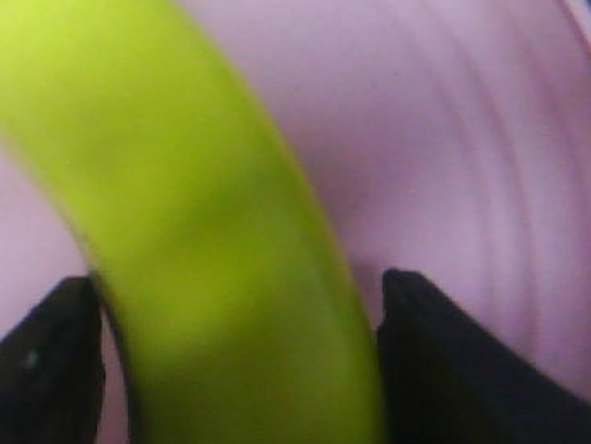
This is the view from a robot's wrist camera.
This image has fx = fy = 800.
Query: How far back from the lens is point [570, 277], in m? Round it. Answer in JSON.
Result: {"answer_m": 0.14}
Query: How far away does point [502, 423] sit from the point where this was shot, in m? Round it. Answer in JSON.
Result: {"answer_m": 0.08}
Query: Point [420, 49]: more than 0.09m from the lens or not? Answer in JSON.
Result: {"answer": true}
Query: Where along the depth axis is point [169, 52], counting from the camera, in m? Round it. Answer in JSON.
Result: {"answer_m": 0.11}
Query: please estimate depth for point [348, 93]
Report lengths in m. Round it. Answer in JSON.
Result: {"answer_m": 0.15}
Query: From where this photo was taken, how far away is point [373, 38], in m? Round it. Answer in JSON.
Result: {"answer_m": 0.15}
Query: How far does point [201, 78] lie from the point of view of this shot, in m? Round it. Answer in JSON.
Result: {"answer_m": 0.11}
